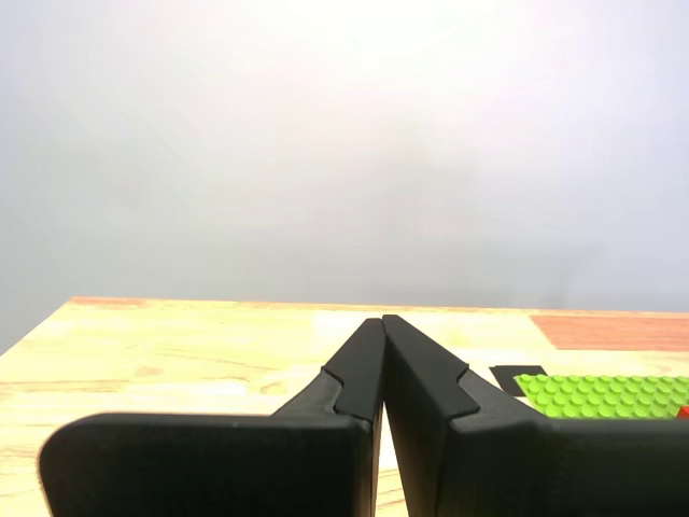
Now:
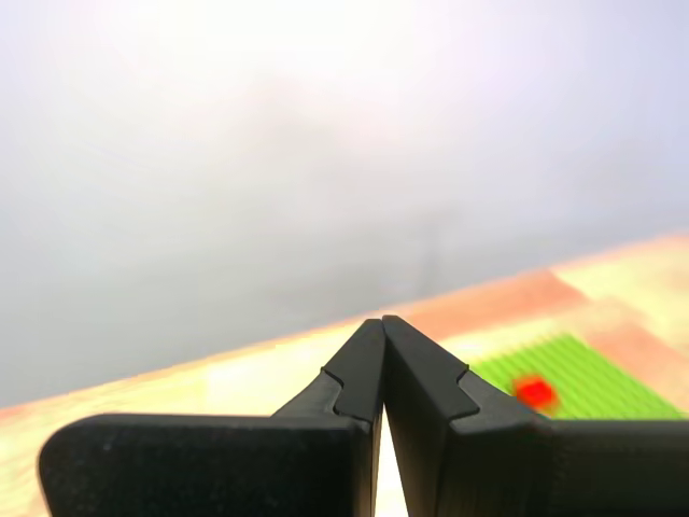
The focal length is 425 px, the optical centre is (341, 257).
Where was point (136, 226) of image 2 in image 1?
[267, 193]
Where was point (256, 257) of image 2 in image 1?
[370, 249]
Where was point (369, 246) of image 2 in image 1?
[489, 263]
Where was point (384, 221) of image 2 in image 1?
[510, 240]
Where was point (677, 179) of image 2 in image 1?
out of view
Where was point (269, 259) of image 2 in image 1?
[382, 253]
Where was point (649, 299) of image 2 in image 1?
out of view
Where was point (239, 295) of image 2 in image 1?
[345, 283]
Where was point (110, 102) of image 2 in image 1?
[272, 73]
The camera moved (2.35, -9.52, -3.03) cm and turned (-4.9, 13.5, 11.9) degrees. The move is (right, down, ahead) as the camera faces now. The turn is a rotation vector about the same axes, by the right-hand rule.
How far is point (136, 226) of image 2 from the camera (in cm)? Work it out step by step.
Same point in image 1: (267, 193)
Lens distortion: small
Without the rotation = (267, 193) rotated by (4.9, -13.5, -11.9) degrees = (139, 178)
Parallax in y = 178 - 226 = -48 px
Pixels from centre = 178 - 257 = -79 px
Depth = (focal length * move down - pixels from centre * move ahead) / parallax = (425 * (-9.52) - (-79) * (-3.03)) / (-48) = (-4046 - 239.37) / (-48) = -4285.37 / (-48) = 89.3 cm
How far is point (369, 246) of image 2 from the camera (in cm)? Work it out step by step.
Same point in image 1: (489, 263)
Lens distortion: small
Without the rotation = (489, 263) rotated by (4.9, -13.5, -11.9) degrees = (379, 208)
Parallax in y = 208 - 246 = -38 px
Pixels from centre = 208 - 257 = -49 px
Depth = (focal length * move down - pixels from centre * move ahead) / parallax = (425 * (-9.52) - (-49) * (-3.03)) / (-38) = (-4046 - 148.47) / (-38) = -4194.47 / (-38) = 110.4 cm
